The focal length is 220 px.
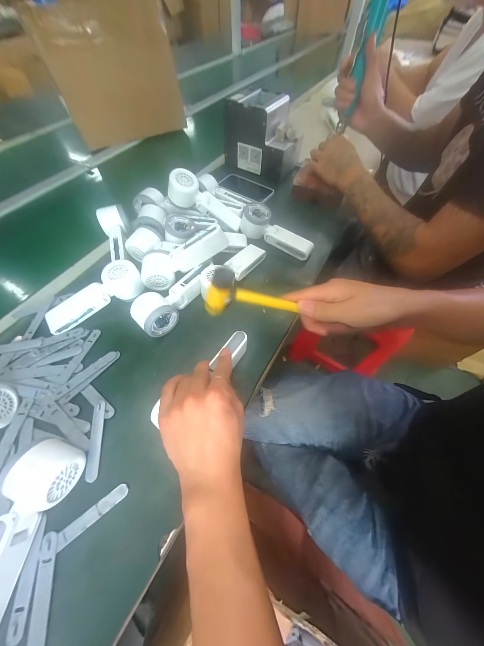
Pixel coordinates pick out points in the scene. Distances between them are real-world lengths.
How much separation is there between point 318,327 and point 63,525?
38.1cm

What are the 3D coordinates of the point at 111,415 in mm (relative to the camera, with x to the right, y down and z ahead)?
(-181, 128, 301)

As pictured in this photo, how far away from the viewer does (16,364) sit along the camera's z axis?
1.077 feet

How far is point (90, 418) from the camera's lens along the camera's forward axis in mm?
302

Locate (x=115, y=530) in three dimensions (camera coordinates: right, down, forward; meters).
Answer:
(-0.141, 0.231, 0.242)

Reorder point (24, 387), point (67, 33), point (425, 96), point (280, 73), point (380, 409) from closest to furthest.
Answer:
point (24, 387), point (380, 409), point (67, 33), point (425, 96), point (280, 73)

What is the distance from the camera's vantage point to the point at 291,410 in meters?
0.402

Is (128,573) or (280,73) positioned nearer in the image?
(128,573)

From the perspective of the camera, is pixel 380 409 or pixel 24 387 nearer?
pixel 24 387

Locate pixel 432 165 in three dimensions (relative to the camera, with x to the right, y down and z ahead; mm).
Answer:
(559, -460, 634)

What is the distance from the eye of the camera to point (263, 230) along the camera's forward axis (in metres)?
0.470

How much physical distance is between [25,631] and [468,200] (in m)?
0.735

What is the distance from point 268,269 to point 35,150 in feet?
3.248

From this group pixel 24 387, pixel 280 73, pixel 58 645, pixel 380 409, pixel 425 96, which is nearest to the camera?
pixel 58 645

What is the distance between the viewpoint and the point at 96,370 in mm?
326

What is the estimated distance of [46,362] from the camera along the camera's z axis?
330mm

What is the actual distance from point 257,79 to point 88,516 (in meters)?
1.882

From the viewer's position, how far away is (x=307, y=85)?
177.1 cm

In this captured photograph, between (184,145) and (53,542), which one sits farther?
(184,145)

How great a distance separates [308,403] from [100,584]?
345 millimetres

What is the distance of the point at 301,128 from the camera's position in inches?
35.91

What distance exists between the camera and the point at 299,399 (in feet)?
1.344

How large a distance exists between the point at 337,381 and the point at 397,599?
29.5 cm
